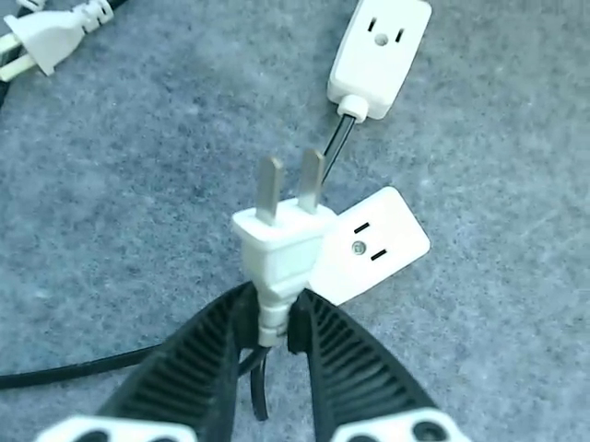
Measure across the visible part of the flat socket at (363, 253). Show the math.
Actual size: about 2.9 cm
Opposite edges: (339, 214), (380, 281)
Apparent size = sqrt((380 - 339)^2 + (281 - 214)^2) = 79 px
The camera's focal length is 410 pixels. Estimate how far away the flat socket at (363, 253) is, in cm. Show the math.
Depth = focal length * actual size / apparent size = 410 * 2.9 / 79 = 15.1 cm
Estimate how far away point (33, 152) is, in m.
0.168
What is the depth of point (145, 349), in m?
0.158
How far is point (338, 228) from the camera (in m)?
0.153
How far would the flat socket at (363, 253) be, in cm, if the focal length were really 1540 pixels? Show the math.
Depth = focal length * actual size / apparent size = 1540 * 2.9 / 79 = 56.5 cm
